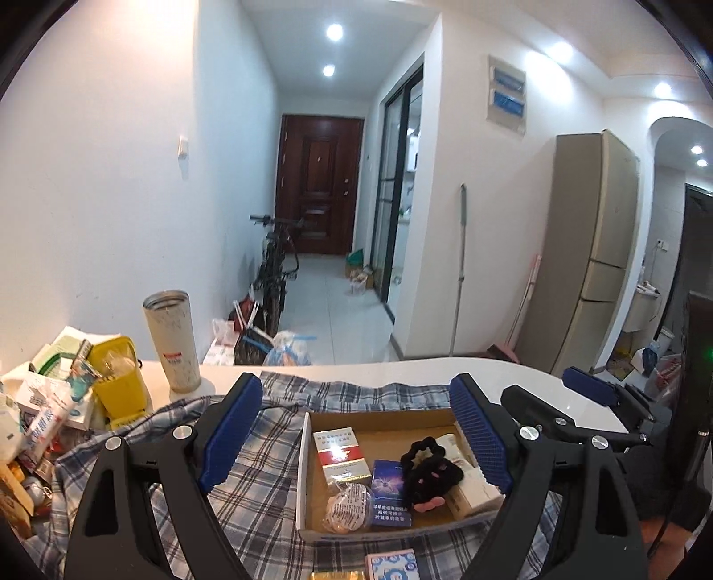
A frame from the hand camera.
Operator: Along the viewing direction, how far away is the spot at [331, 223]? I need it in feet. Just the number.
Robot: 13.2
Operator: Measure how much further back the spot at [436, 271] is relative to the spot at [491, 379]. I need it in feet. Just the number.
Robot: 3.4
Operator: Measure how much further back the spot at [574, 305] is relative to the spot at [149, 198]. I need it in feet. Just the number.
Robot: 1.8
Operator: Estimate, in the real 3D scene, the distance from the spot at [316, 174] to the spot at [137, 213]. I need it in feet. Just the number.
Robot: 11.1
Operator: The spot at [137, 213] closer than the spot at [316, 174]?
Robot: yep
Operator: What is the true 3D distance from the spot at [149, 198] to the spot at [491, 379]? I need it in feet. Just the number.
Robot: 4.0
